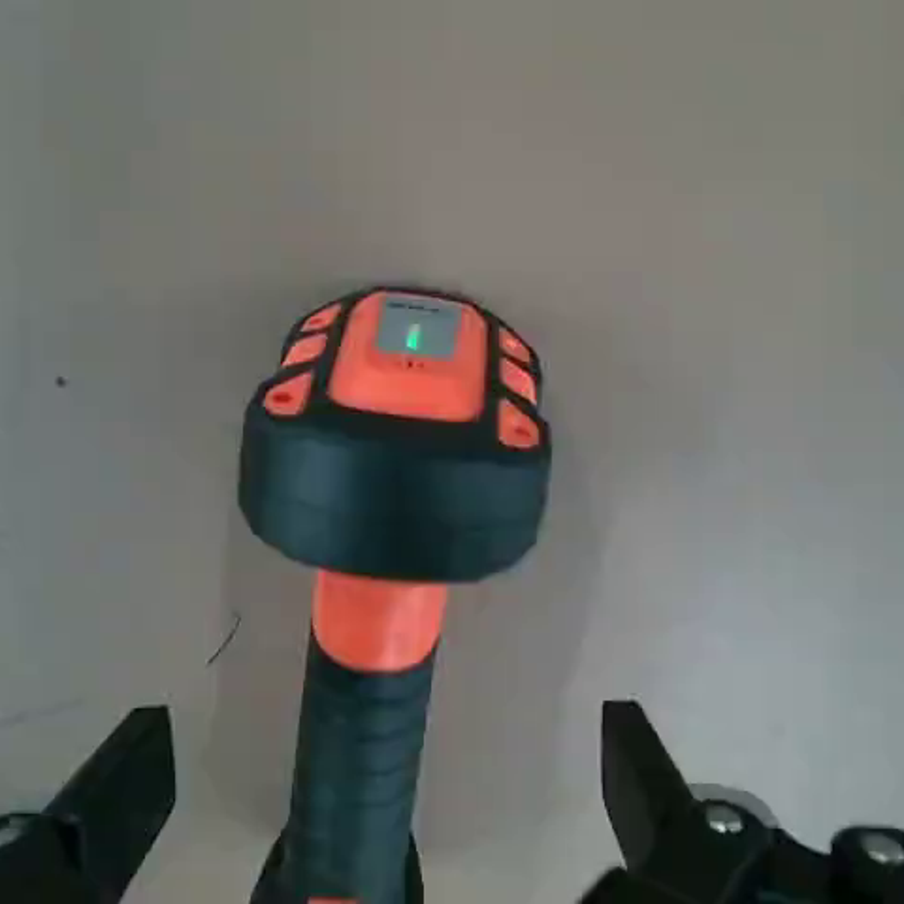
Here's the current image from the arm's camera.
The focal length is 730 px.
### Give me the depth of the barcode scanner at pixel (x=394, y=432). Report lengths in cm. Round it. Don't use digits.
fourteen centimetres

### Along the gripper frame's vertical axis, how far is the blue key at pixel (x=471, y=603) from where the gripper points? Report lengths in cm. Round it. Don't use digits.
not in the image

